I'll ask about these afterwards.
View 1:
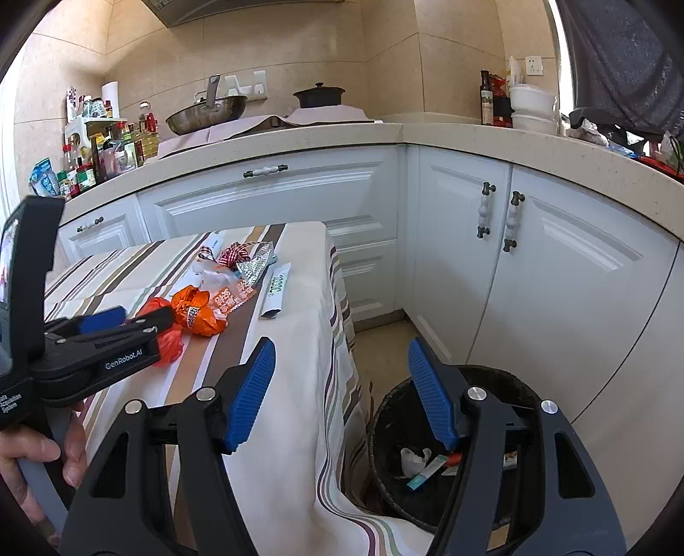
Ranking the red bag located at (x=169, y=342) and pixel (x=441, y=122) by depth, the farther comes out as pixel (x=441, y=122).
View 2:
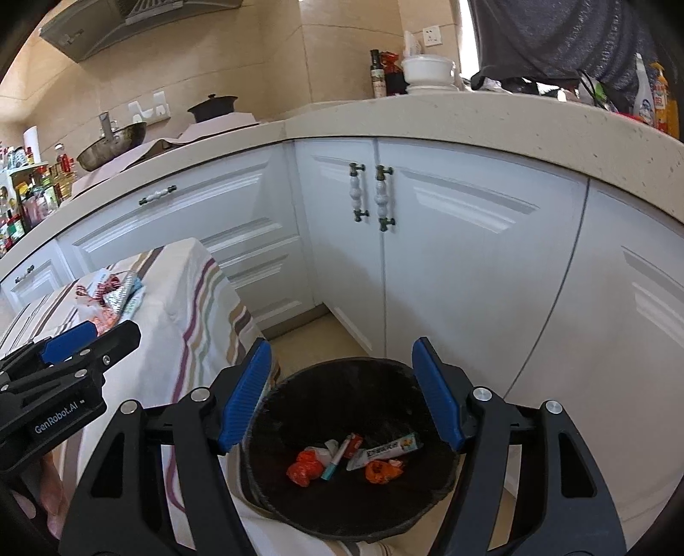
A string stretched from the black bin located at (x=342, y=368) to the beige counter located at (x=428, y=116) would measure 369 millimeters.
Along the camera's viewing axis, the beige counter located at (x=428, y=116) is 264 millimeters out.
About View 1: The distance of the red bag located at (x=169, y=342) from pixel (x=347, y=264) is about 716 millimeters.
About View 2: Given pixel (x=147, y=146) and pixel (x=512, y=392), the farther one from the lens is pixel (x=147, y=146).
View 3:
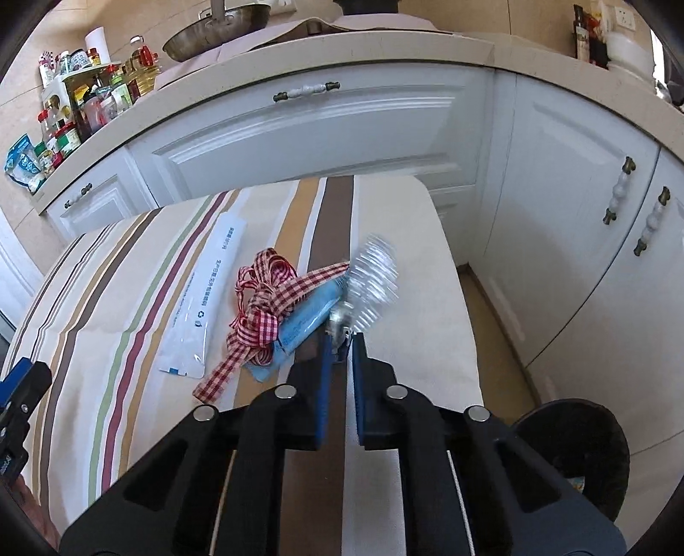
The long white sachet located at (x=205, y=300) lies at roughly 159 millimeters from the camera.
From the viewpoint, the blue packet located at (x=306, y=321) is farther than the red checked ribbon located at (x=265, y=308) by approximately 21 millimeters.
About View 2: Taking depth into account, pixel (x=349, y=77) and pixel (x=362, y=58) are 103 millimeters apart.
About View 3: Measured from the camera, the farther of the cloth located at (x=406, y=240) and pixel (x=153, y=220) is pixel (x=153, y=220).
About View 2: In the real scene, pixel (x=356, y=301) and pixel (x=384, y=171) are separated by 416 millimeters, point to point.
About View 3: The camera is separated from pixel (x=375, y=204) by 231 millimeters.
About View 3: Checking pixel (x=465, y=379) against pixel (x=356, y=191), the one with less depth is pixel (x=465, y=379).
